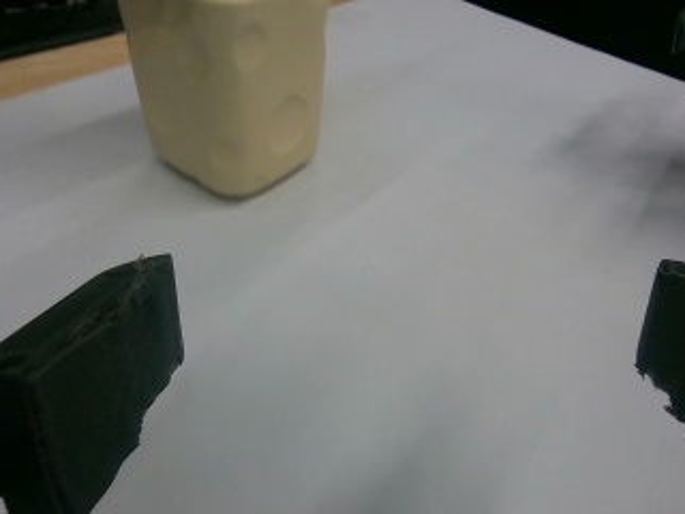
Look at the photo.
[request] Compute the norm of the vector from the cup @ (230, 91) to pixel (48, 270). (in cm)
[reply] 12.0 centimetres
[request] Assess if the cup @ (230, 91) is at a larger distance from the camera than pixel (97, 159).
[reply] no
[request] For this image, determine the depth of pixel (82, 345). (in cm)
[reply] 6.2 centimetres
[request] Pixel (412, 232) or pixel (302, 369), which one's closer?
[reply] pixel (302, 369)
